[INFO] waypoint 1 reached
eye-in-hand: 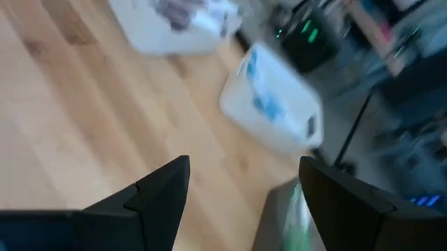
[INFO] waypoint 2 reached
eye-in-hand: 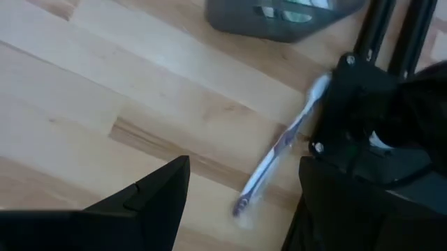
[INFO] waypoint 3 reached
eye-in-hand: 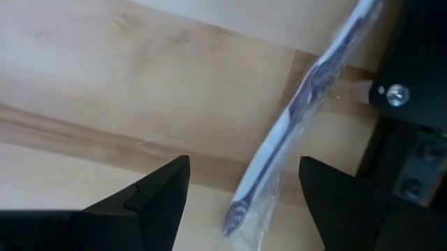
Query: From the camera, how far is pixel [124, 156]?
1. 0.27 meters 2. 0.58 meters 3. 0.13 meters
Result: 3
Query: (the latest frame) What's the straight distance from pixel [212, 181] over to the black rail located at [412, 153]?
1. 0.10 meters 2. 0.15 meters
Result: 1
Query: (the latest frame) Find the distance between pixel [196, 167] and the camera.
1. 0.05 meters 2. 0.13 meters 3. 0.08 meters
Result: 2
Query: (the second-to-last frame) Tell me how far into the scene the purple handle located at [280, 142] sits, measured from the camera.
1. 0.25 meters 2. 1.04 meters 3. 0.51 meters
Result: 1
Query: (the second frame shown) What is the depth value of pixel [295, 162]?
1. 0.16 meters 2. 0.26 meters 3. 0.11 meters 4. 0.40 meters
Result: 2
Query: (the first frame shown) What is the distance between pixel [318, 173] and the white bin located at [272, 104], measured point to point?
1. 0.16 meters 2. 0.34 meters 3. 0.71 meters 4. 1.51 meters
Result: 2
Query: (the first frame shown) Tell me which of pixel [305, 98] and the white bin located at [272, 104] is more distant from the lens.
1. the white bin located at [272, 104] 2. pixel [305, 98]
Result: 2
